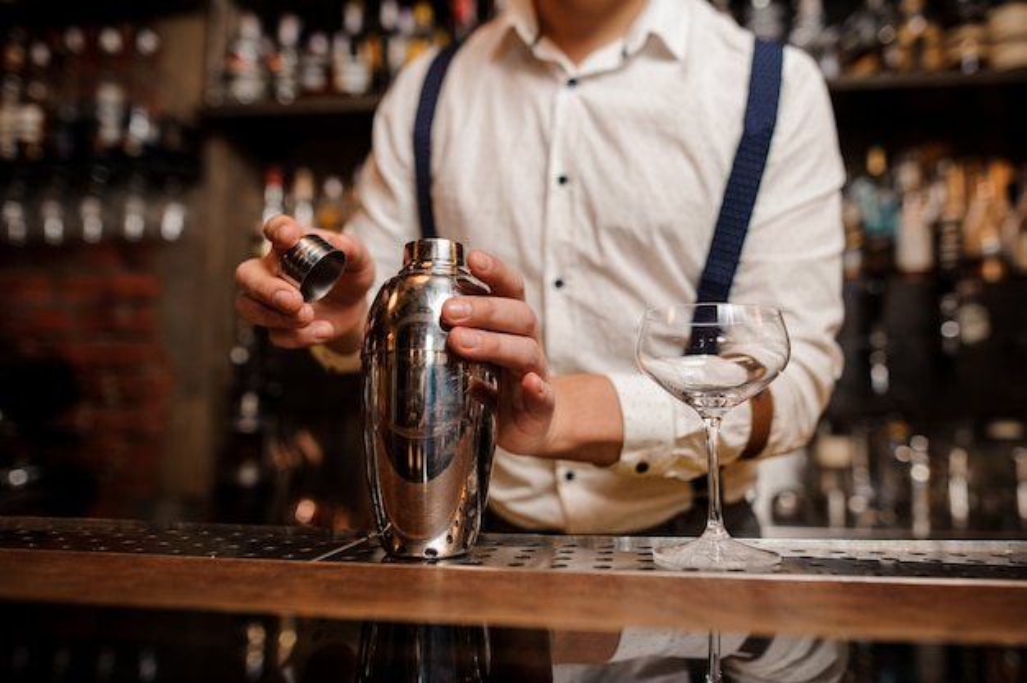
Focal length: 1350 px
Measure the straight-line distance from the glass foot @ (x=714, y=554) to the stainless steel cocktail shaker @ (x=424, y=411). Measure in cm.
About 20.4cm apart.
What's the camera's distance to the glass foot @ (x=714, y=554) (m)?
It's 0.852m away.
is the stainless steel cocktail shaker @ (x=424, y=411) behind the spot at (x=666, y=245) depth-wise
No.
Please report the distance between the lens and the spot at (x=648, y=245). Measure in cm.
126.5cm.
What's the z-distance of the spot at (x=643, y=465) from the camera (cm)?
Its depth is about 108.4cm.
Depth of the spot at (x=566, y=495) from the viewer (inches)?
48.3in, roughly.
